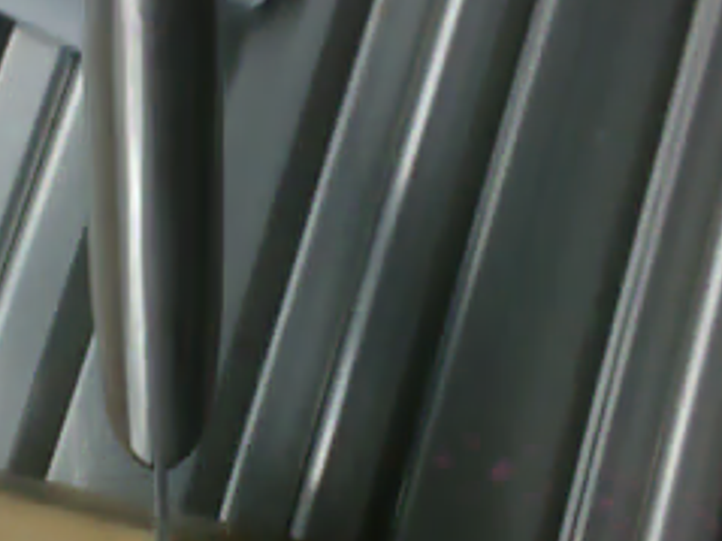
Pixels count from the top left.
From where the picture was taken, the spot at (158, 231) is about 6.3 in away.
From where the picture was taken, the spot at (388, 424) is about 12.4 in away.
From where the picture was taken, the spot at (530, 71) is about 13.2 in away.
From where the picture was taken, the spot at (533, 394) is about 12.7 in away.
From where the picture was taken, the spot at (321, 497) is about 12.1 in away.
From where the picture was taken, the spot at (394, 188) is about 12.7 in away.
